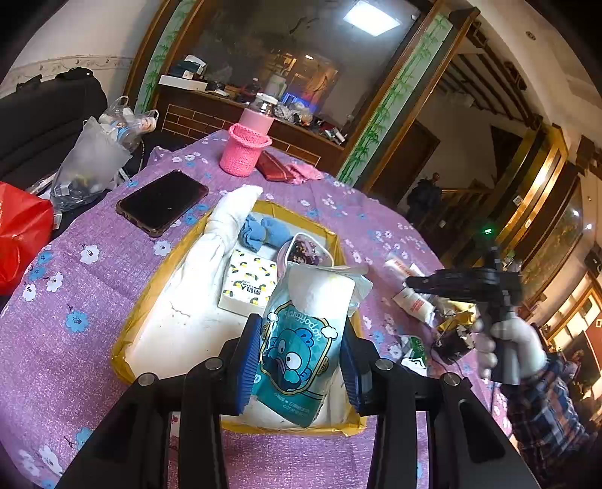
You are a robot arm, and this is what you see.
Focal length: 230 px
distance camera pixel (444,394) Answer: 5.5 centimeters
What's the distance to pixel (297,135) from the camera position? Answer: 114.9 centimeters
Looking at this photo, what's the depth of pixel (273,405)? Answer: 9.7 centimeters
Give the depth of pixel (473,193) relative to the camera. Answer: 285.4 centimeters
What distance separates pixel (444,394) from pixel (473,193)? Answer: 413.8 centimeters
